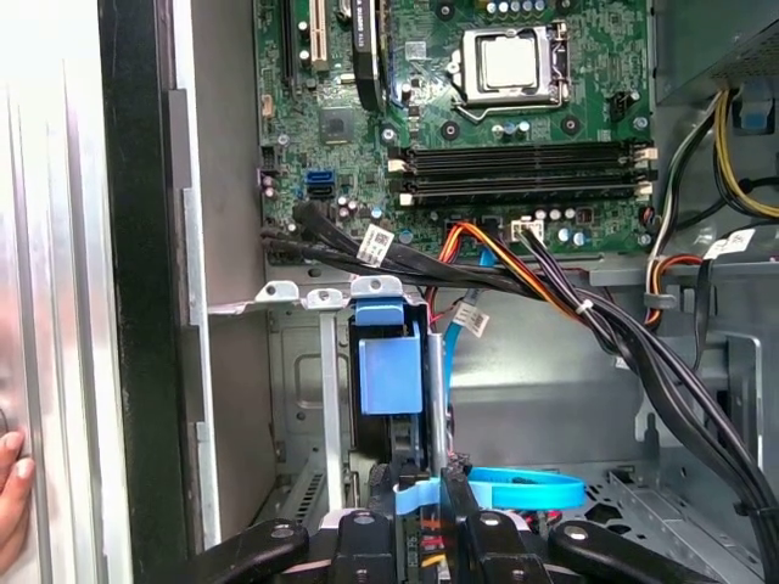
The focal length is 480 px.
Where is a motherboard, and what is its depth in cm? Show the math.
Position in the image: (418, 116)
Endpoints: (261, 127), (650, 127)
Span in pixels = 650 - 261 = 389 px
True span ≈ 24.2 cm
Distance = focal length * true span / span in pixels = 480 * 24.2 / 389 = 29.9 cm
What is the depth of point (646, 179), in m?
0.279
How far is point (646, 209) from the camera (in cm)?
29.1
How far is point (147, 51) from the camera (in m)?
0.147
